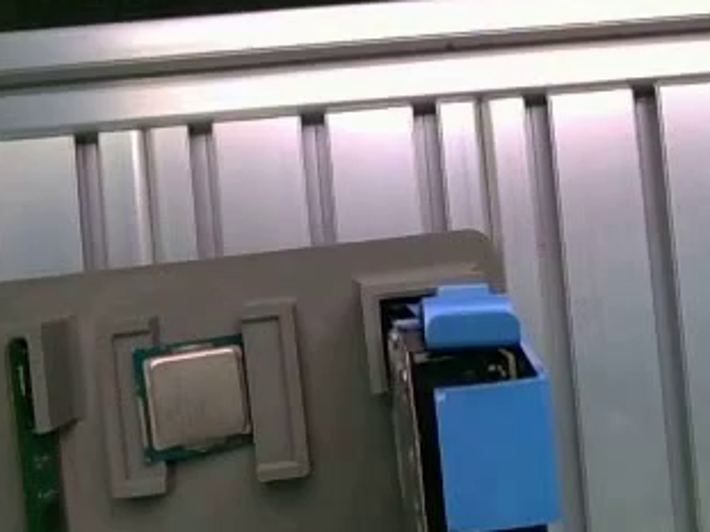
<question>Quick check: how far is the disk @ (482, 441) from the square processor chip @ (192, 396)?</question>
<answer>The direct distance between the disk @ (482, 441) and the square processor chip @ (192, 396) works out to 6.4 inches.</answer>
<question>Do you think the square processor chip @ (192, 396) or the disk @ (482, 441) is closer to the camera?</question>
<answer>Of the square processor chip @ (192, 396) and the disk @ (482, 441), the lower depth value goes to the disk.</answer>
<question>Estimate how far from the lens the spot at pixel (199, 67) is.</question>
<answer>The camera sees the spot at pixel (199, 67) at a depth of 12.6 inches.</answer>
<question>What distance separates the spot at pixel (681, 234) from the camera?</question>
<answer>In this image, the depth of the spot at pixel (681, 234) is roughly 12.4 inches.</answer>
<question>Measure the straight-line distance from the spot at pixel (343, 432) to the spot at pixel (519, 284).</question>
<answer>From the spot at pixel (343, 432) to the spot at pixel (519, 284) it is 3.1 inches.</answer>
